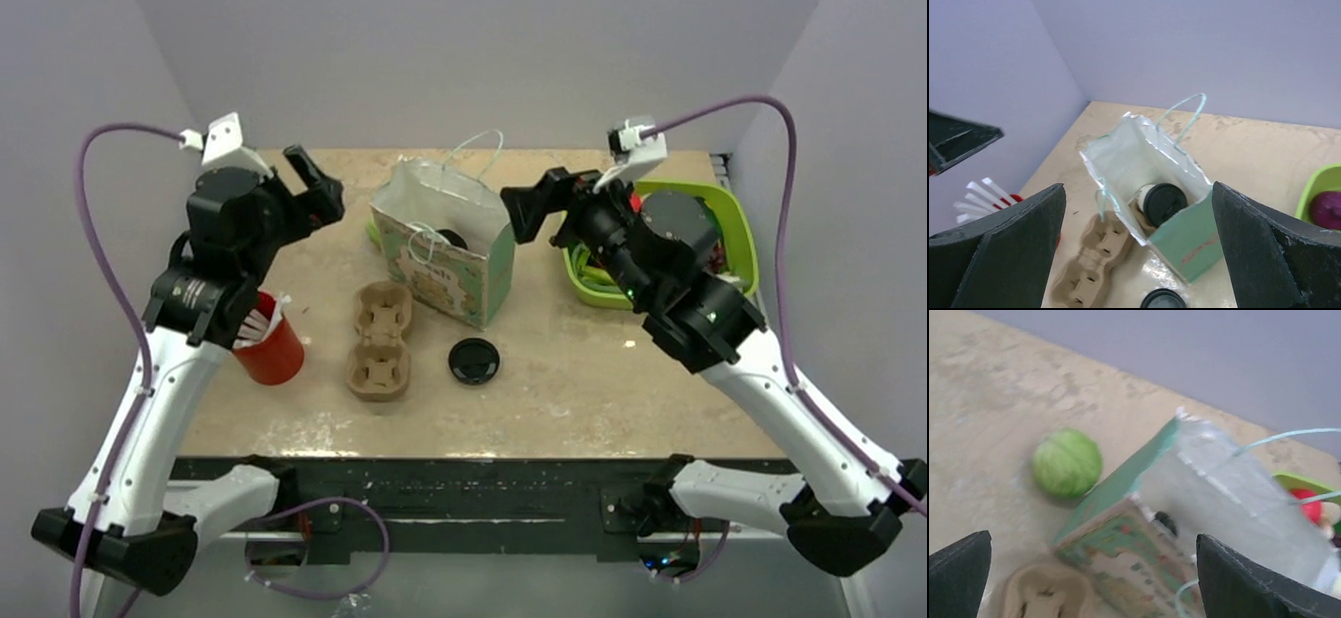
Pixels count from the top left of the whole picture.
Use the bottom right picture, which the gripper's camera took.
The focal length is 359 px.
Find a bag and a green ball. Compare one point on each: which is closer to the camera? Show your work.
Bag: at (1206, 506), depth ≈ 41.8 cm
Green ball: at (1066, 464), depth ≈ 47.2 cm
Comparison: 41.8 < 47.2
Closer to the camera: bag
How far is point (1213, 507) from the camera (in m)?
0.412
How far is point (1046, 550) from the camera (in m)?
0.500
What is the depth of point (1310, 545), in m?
0.365
